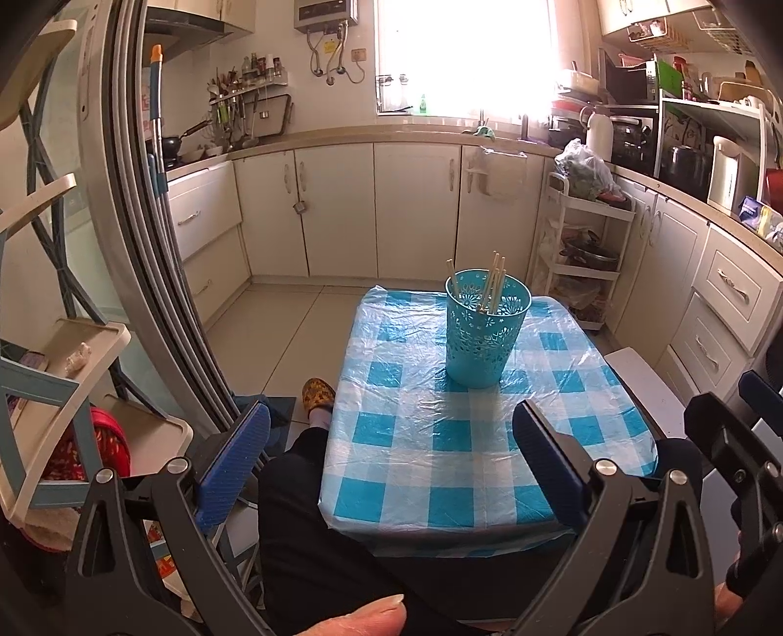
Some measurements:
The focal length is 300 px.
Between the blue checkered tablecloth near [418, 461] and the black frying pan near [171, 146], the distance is 160 cm.
